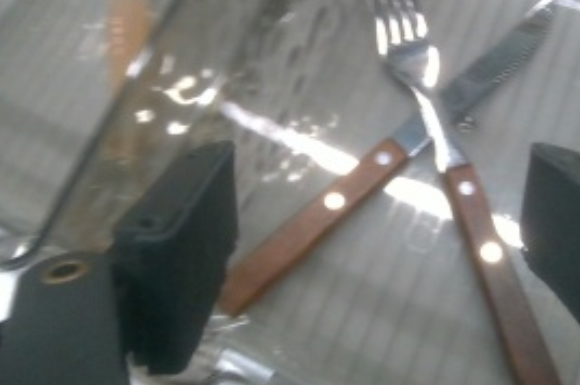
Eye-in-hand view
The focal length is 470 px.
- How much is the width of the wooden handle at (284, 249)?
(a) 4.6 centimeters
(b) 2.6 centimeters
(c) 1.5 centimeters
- c
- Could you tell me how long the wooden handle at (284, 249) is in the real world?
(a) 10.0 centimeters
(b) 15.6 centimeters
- a
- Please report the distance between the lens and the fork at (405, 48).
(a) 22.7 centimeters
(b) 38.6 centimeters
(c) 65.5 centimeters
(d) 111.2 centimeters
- a
